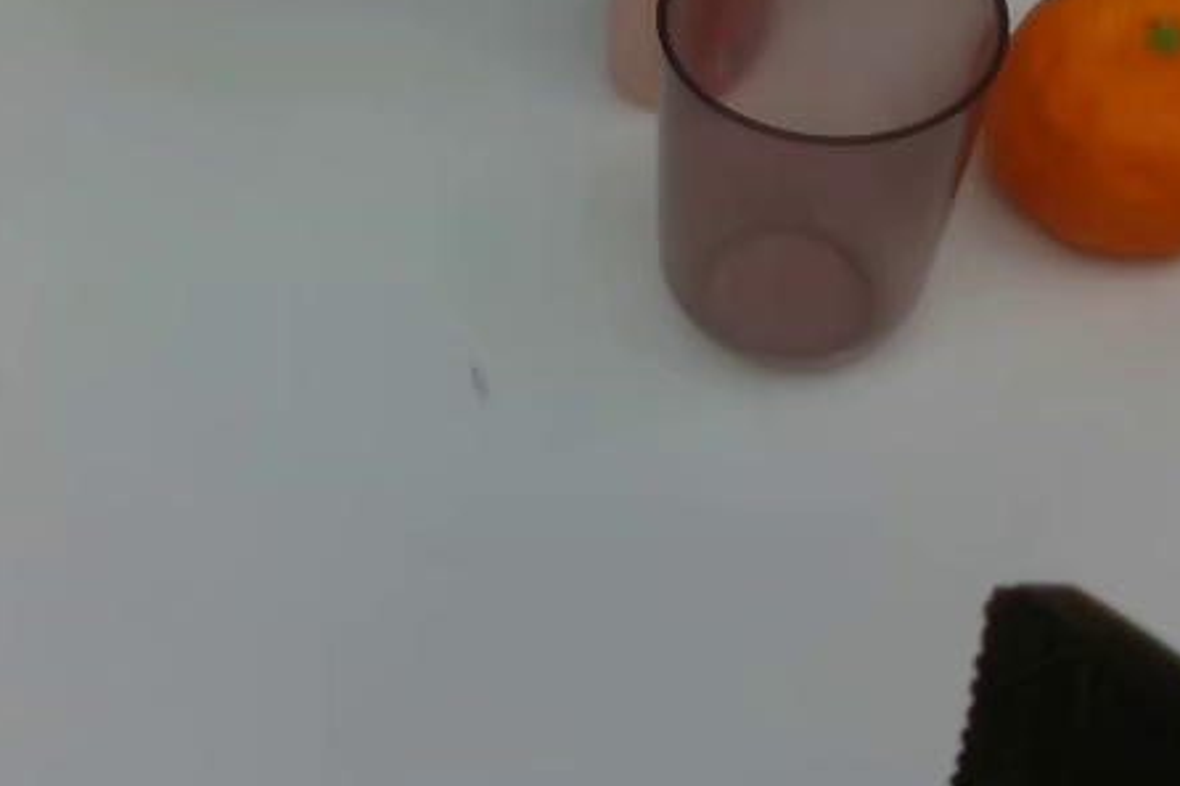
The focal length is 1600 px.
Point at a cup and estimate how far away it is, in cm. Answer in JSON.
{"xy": [832, 27], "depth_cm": 37.8}
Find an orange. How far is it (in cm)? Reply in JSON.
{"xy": [1120, 107], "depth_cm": 38.3}
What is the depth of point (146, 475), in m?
0.394
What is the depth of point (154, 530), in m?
0.386
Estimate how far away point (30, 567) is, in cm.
38.2
